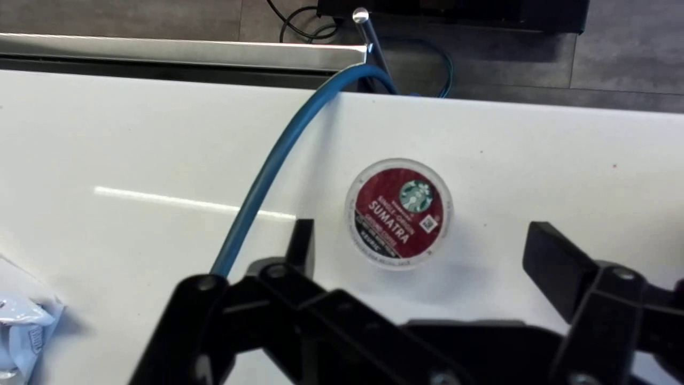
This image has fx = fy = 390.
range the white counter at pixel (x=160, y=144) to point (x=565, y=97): 104.6 centimeters.
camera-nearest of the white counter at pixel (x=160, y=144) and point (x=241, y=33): The white counter at pixel (x=160, y=144).
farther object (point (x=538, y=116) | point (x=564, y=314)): Point (x=538, y=116).
